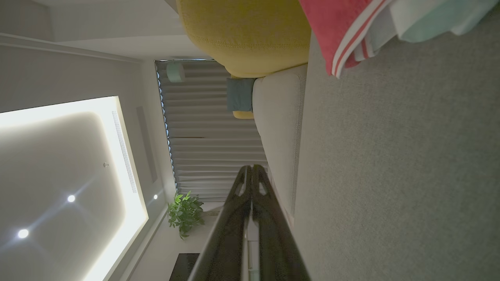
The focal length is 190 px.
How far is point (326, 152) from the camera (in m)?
0.271
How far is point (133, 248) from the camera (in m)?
3.116
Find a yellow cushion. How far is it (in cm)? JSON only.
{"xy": [250, 32], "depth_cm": 46.5}
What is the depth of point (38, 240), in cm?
175.7
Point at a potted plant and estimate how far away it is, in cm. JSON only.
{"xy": [184, 209], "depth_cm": 357.7}
